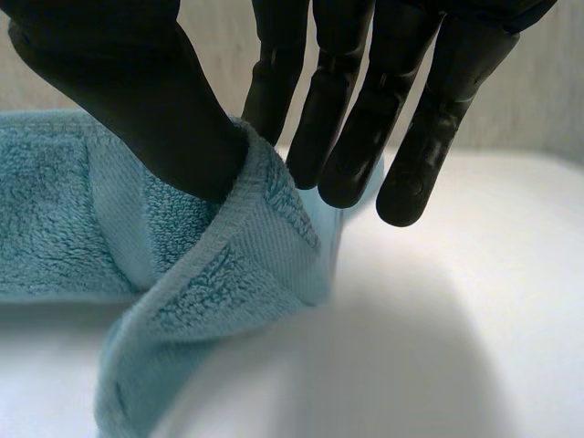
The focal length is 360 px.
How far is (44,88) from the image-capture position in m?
0.690

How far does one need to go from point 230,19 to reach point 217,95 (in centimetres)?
12.6

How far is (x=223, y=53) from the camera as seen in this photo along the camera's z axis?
61.8 centimetres

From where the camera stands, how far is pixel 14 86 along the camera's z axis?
2.278 ft

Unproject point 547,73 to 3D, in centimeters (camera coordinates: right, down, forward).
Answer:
(40.7, -22.4, 55.9)

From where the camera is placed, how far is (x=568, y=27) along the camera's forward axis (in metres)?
0.531

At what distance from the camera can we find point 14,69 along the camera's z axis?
0.682m

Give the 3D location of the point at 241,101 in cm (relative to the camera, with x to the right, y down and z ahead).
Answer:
(-8.5, -20.6, 64.6)

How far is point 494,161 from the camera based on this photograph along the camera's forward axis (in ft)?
1.664

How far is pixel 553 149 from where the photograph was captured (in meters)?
0.602

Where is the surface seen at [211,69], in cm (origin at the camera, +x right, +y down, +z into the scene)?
(-13.7, -25.8, 63.2)

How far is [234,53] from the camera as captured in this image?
0.615 metres

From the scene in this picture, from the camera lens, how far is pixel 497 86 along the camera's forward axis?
0.577 meters

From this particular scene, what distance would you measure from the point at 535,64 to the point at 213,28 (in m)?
0.521
